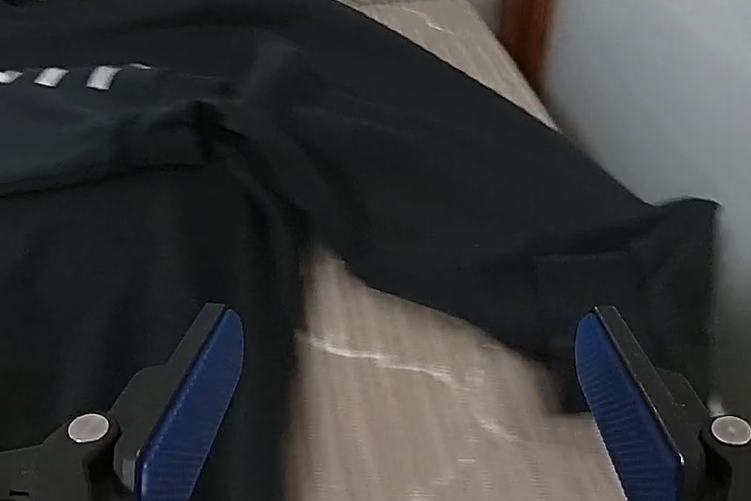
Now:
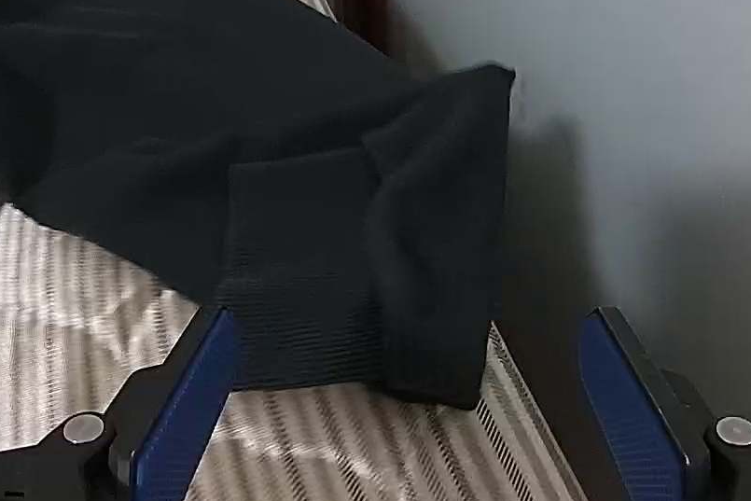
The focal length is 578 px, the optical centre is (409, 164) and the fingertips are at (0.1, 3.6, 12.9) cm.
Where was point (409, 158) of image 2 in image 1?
[663, 265]
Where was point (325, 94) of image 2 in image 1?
[583, 205]
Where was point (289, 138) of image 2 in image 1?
[573, 240]
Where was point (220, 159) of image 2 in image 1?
[526, 251]
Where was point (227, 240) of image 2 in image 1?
[544, 312]
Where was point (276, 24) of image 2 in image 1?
[528, 138]
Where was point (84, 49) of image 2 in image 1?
[372, 139]
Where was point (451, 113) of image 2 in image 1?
[689, 234]
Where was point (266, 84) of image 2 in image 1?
[536, 191]
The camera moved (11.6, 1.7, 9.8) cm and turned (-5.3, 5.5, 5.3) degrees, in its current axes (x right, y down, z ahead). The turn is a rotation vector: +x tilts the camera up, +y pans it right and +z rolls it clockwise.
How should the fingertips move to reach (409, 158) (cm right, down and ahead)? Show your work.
Same point in image 1: (663, 265)
Lens distortion: too large to triangulate
Estimated depth ≈ 21.1 cm
Right of the camera = (x - centre x) × depth / focal length = (409 - 409) × 21.1 / 578 = 0.0 cm
Down from the camera = (y - centre y) × depth / focal length = (158 - 164) × 21.1 / 578 = -0.2 cm
Offset = (right, down, depth) - fingertips = (0.0, -0.2, 21.1) - (0.1, 3.6, 12.9) = (-0.1, -3.8, 8.2) cm
Would the fingertips close on that exact spot? no
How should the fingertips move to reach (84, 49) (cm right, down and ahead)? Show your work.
Same point in image 1: (372, 139)
Lens distortion: too large to triangulate
Estimated depth ≈ 27.8 cm
Right of the camera ≈ -18.0 cm
Down from the camera ≈ -6.3 cm
Offset = (right, down, depth) - fingertips = (-18.0, -6.3, 27.8) - (0.1, 3.6, 12.9) = (-18.1, -9.9, 14.9) cm
Would the fingertips close on that exact spot? no
